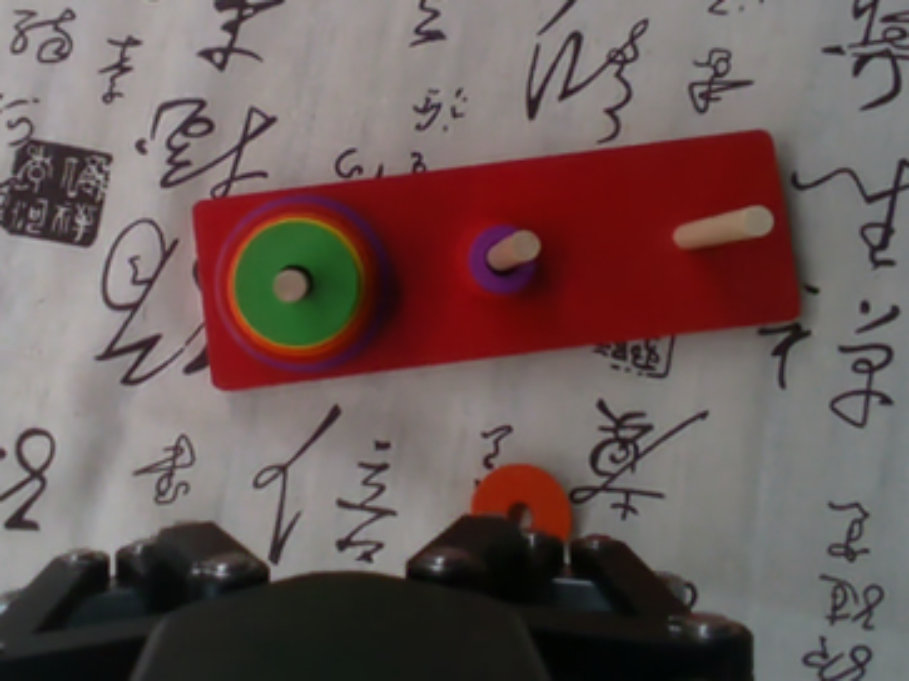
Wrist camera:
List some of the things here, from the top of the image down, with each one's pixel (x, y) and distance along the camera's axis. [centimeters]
red wooden peg board: [609, 269], 34.1 cm
purple ring: [499, 284], 33.0 cm
green ring: [339, 286], 30.9 cm
orange ring: [507, 489], 34.0 cm

